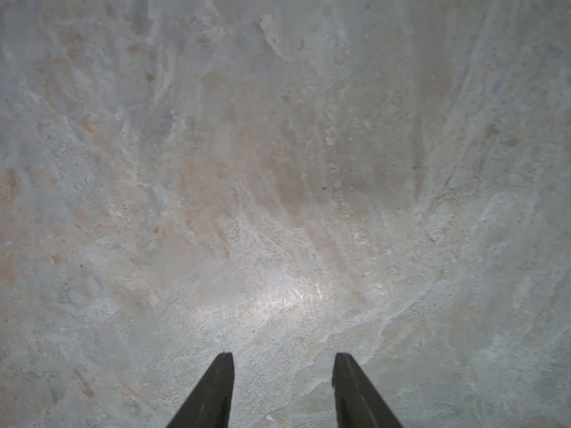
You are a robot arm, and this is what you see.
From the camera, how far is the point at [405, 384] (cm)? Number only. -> 17.8
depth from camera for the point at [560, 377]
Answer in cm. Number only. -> 16.3
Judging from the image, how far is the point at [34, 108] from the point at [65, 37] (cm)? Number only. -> 5.1
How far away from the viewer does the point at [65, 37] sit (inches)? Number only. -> 6.2
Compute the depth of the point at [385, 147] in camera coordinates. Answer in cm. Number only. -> 14.8
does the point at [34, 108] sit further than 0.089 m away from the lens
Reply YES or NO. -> YES
